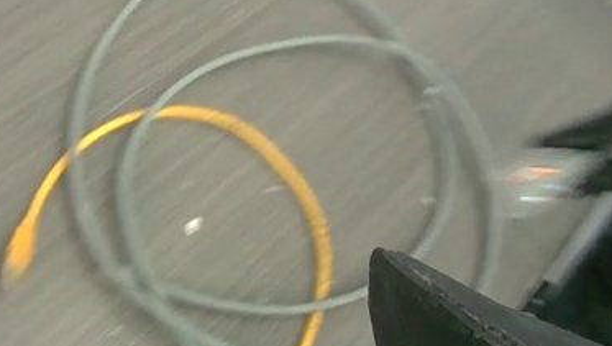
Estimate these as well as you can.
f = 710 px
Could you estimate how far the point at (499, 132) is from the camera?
23.7 in
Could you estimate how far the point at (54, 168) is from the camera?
16.0 in
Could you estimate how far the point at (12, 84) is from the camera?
16.4 in
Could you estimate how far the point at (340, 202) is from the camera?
19.7 in
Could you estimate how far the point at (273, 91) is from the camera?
20.1 in
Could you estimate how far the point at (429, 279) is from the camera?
4.8 in
